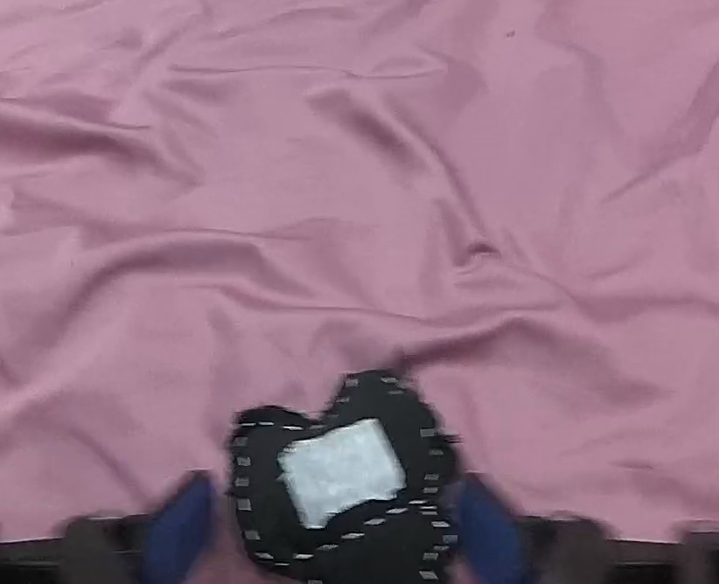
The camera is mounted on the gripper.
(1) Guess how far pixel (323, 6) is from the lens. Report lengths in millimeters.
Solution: ~300 mm
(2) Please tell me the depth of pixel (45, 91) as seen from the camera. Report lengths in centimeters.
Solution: ~29.8 cm
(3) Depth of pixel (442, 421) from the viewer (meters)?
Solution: ~0.164 m
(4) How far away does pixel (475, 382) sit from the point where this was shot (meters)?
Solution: ~0.170 m
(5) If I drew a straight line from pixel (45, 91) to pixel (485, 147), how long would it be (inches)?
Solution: ~8.8 in
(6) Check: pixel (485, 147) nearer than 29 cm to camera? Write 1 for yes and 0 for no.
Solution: 1
